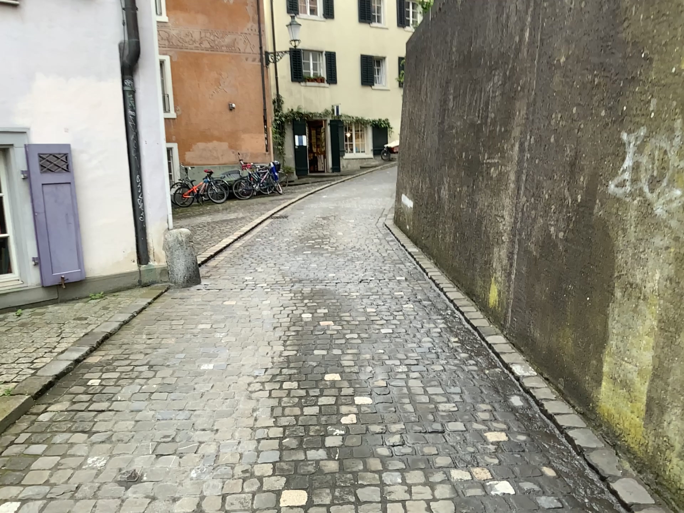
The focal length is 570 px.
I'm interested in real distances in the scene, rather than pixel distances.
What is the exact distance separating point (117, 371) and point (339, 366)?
1346 mm

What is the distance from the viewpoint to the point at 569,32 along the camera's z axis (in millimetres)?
3090

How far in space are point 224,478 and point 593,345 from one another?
1793mm

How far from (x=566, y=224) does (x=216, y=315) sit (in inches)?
106

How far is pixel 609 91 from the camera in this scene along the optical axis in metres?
2.65

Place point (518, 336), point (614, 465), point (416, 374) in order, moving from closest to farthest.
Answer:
point (614, 465), point (416, 374), point (518, 336)

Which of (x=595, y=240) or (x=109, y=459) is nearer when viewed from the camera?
(x=109, y=459)

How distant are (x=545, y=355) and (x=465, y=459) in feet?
3.25

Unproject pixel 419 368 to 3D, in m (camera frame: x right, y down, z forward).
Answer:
(0.50, 0.68, 3.45)

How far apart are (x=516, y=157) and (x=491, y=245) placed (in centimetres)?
72

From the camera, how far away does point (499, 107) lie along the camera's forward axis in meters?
4.13

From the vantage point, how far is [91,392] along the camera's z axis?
3.18 metres

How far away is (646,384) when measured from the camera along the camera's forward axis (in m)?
2.29

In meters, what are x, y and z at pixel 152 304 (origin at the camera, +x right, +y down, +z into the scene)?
(-1.53, 0.40, 4.74)

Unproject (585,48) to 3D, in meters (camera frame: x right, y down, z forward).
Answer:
(1.27, -1.06, 2.90)

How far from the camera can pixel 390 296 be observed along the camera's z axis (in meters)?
4.89

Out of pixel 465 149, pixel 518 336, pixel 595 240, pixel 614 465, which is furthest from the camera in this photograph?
pixel 465 149

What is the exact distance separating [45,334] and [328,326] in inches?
78.6

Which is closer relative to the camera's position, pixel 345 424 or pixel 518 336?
pixel 345 424

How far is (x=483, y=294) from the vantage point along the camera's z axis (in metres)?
4.35

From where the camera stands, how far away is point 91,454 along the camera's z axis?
8.45 ft

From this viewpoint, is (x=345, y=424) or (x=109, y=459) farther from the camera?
(x=345, y=424)

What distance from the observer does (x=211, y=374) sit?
3414 mm
